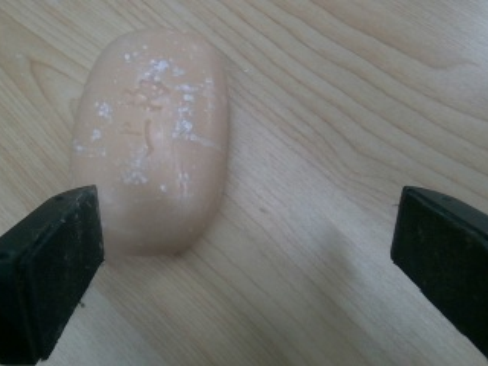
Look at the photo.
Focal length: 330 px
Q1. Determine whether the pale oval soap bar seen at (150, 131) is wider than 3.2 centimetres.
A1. Yes.

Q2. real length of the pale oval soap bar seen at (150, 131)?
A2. Roughly 8.3 centimetres.

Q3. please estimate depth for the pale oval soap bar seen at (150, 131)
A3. Roughly 11.3 centimetres.

